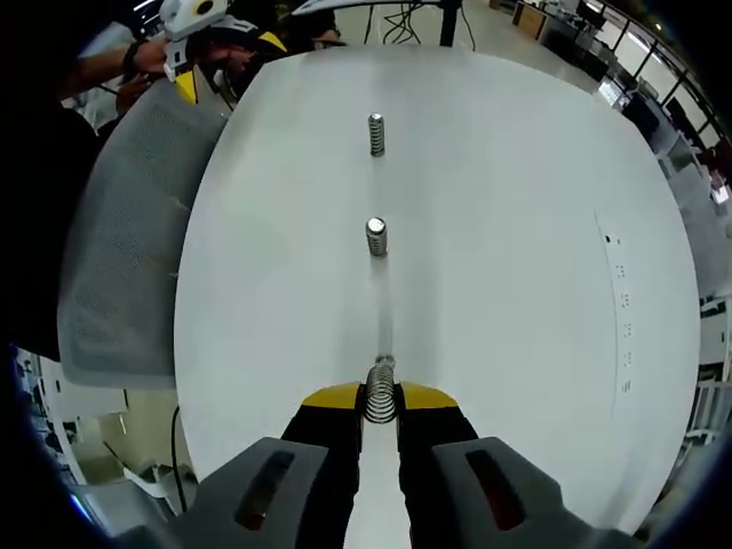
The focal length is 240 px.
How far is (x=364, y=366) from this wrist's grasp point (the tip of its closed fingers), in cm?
8.2

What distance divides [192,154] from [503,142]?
1.549 feet

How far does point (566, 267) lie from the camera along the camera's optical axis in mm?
219

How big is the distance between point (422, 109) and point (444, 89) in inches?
3.12

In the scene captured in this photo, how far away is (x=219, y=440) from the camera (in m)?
0.18

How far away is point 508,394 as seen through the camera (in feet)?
0.63

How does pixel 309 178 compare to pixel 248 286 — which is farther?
pixel 309 178

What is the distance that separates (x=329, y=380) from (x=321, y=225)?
14.9 cm

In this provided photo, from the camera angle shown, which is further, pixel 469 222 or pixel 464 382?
pixel 469 222

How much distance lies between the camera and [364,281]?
22.2cm

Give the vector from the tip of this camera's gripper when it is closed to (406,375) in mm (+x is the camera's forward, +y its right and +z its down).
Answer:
(76, 22, 23)

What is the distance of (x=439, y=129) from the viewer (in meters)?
0.27

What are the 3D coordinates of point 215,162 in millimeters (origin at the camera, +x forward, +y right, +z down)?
(270, -239, -173)

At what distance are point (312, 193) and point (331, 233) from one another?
5.5cm

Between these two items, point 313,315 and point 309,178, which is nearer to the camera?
point 313,315

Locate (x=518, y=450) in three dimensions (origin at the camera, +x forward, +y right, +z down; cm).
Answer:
(17.6, 15.0, 18.0)

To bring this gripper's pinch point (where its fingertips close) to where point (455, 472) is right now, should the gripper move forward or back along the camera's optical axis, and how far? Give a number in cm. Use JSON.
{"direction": "back", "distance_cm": 8.1}

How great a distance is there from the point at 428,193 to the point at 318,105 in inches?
8.78

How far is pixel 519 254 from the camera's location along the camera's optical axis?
224mm

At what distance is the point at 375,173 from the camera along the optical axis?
249mm

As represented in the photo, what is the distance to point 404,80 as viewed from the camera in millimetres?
296

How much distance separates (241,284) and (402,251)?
0.17m

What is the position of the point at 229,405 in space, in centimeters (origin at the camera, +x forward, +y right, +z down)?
(19.6, -15.6, 13.3)

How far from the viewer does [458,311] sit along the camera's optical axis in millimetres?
213

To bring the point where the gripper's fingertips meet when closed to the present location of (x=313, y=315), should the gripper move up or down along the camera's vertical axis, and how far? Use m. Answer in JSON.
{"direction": "up", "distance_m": 0.029}
